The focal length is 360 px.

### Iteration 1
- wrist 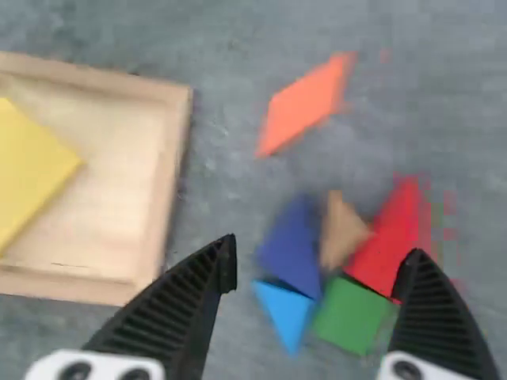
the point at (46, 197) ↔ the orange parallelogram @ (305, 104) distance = 5.6 inches.
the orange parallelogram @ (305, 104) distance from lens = 7.7 inches.
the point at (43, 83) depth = 7.2 inches.

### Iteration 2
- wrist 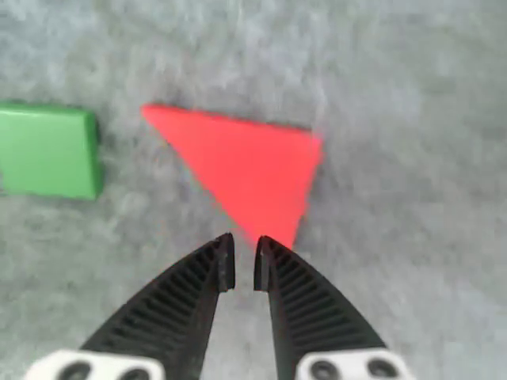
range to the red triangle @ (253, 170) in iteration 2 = 5.9 inches.
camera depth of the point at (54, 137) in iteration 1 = 7.1 inches.
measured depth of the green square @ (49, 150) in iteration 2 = 5.4 inches.
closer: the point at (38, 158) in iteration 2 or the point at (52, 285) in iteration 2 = The point at (38, 158) in iteration 2.
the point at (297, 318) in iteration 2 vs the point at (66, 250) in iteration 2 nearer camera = The point at (297, 318) in iteration 2.
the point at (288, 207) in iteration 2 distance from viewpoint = 6.2 inches.
